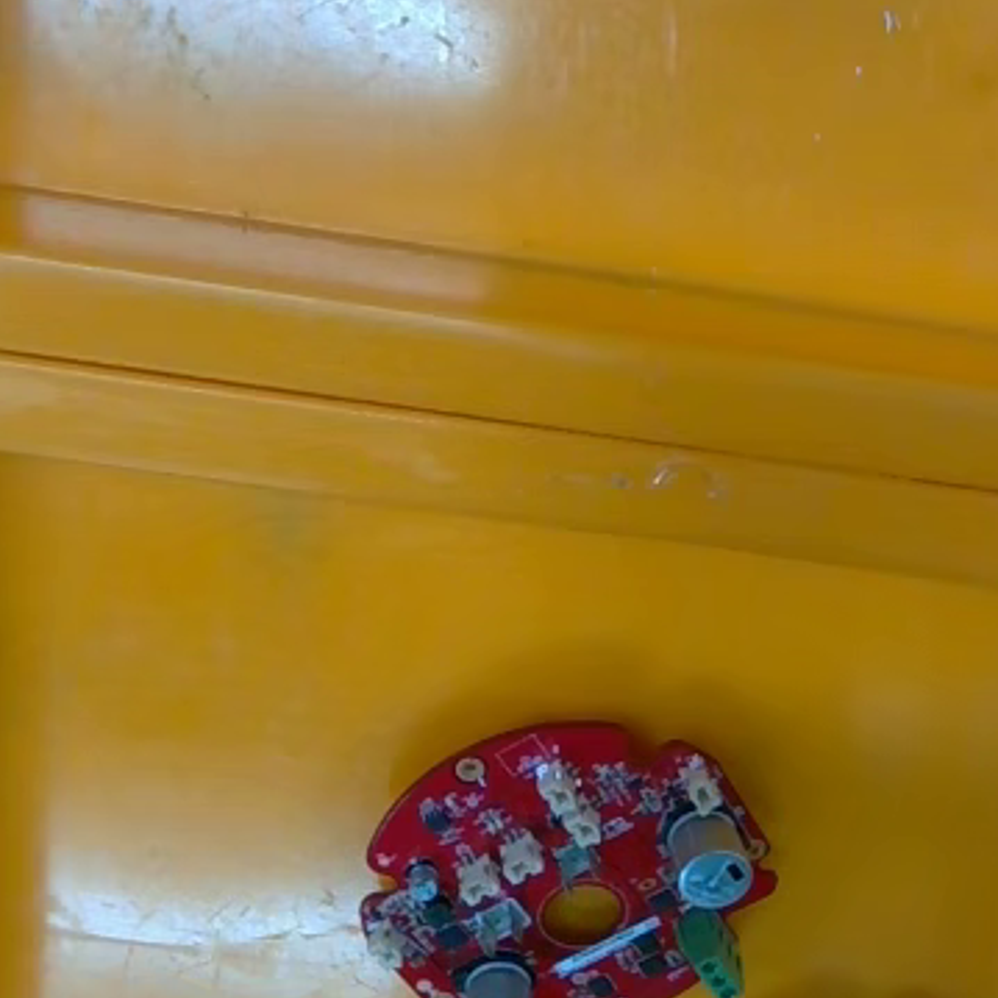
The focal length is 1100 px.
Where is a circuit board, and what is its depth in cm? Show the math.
Pixel: (490, 846)
Edge pixels: (366, 942), (749, 814)
Size in pixels = sqrt((749 - 366)^2 + (942 - 814)^2) = 404 px
Actual size ≈ 9.4 cm
Depth = focal length * actual size / size in pixels = 1100 * 9.4 / 404 = 25.6 cm
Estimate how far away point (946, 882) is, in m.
0.26
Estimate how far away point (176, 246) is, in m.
0.19
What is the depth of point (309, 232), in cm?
21.7
